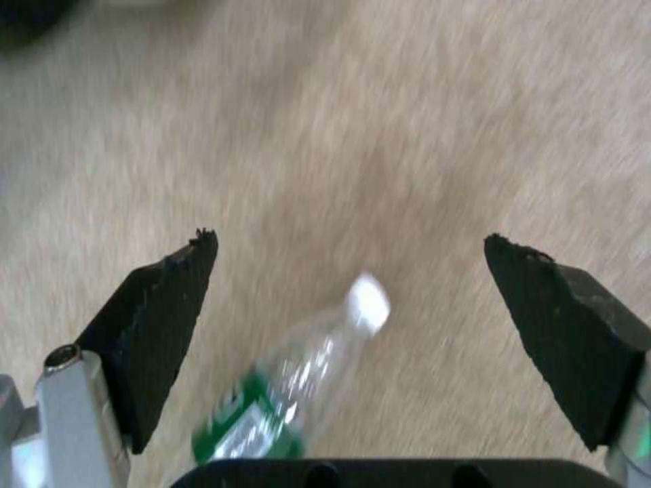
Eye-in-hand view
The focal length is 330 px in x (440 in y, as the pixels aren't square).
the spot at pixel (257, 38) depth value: 309 mm.
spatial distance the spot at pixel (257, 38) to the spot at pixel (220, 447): 261 mm.
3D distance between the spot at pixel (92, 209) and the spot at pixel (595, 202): 437 mm.
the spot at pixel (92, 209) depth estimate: 292 mm.
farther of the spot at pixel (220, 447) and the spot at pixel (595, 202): The spot at pixel (595, 202).
